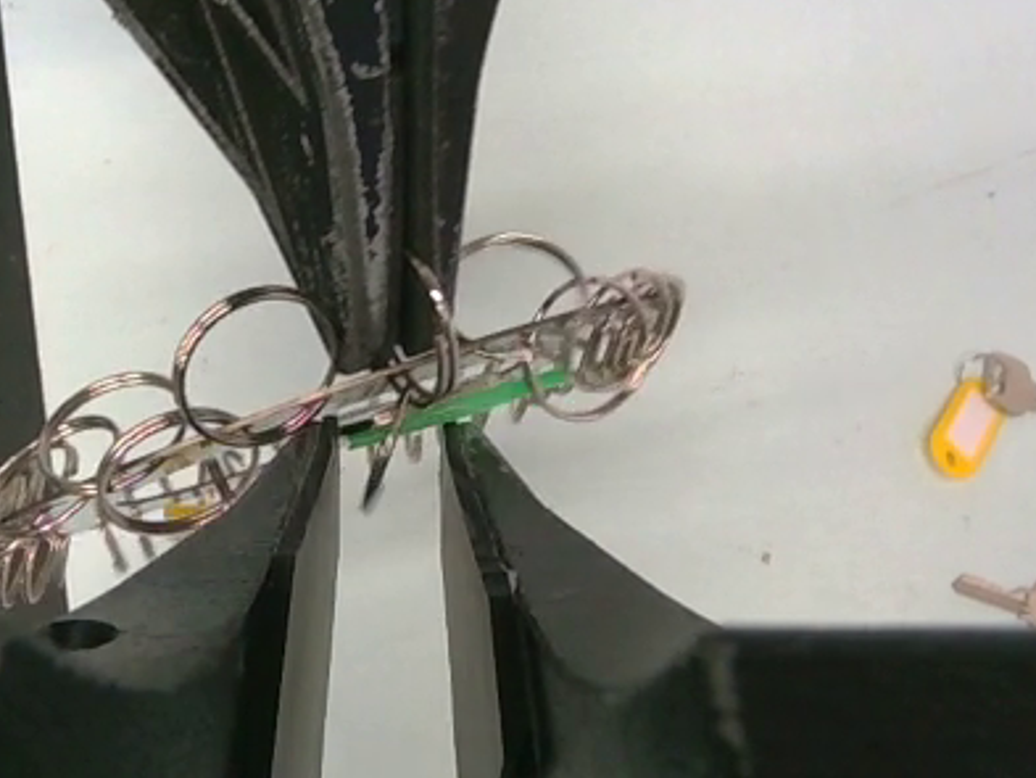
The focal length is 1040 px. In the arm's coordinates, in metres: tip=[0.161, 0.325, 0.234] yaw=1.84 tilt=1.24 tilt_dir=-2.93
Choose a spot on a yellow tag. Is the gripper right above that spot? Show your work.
Yellow tag: at (968, 425)
Spot straight below the gripper: (388, 442)
Gap right in the image ~ 0.265 m
Gap up in the image ~ 0.064 m
Image right, in the arm's axes = (cos(yaw), sin(yaw)) = (cos(1.84), sin(1.84)) = (-0.266, 0.964)
Image up, in the arm's axes = (-sin(yaw), cos(yaw)) = (-0.964, -0.266)
Move = gap right * image right + gap up * image up = 0.265 * (-0.266, 0.964) + 0.064 * (-0.964, -0.266) = (-0.132, 0.238) m
Target = tip + move = (0.161, 0.325) + (-0.132, 0.238) = (0.029, 0.563) m
Distance to move = sqrt((-0.132)**2 + 0.238**2) = 0.272 m
Lined up (within 0.02 m)? 0.272 >= 0.02, so no
